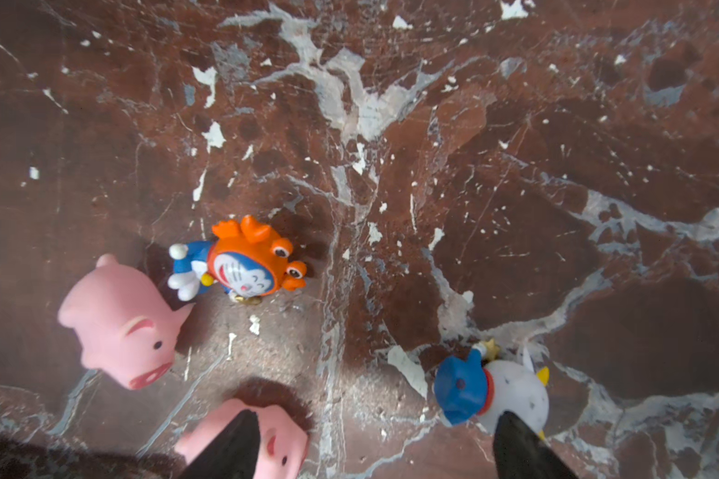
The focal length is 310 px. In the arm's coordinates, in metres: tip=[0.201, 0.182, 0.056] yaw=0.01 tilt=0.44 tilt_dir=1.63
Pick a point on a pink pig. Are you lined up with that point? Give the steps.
Pink pig: at (124, 323)
Where the gripper would land: (371, 359)
Error right in the picture ≈ -0.092 m
Error up in the picture ≈ 0.024 m
Picture right, in the arm's axes = (cos(yaw), sin(yaw)) = (cos(0.01), sin(0.01)) = (1.000, 0.010)
Picture up, in the arm's axes = (-sin(yaw), cos(yaw)) = (-0.010, 1.000)
Move = error right · picture right + error up · picture up = -0.092 · (1.000, 0.010) + 0.024 · (-0.010, 1.000) = (-0.092, 0.023) m
Target = tip + move = (0.201, 0.182) + (-0.092, 0.023) = (0.109, 0.205) m
Length of the move = √((-0.092)² + 0.023²) = 0.095 m
Lined up (within 0.02 m)? 0.095 ≥ 0.02, so no
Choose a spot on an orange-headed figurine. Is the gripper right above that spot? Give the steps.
Orange-headed figurine: at (247, 262)
Where the gripper would land: (371, 359)
Error right in the picture ≈ -0.046 m
Error up in the picture ≈ 0.044 m
Picture right, in the arm's axes = (cos(yaw), sin(yaw)) = (cos(0.01), sin(0.01)) = (1.000, 0.010)
Picture up, in the arm's axes = (-sin(yaw), cos(yaw)) = (-0.010, 1.000)
Move = error right · picture right + error up · picture up = -0.046 · (1.000, 0.010) + 0.044 · (-0.010, 1.000) = (-0.046, 0.044) m
Target = tip + move = (0.201, 0.182) + (-0.046, 0.044) = (0.155, 0.226) m
Length of the move = √((-0.046)² + 0.044²) = 0.064 m
Lined up (within 0.02 m)? 0.064 ≥ 0.02, so no
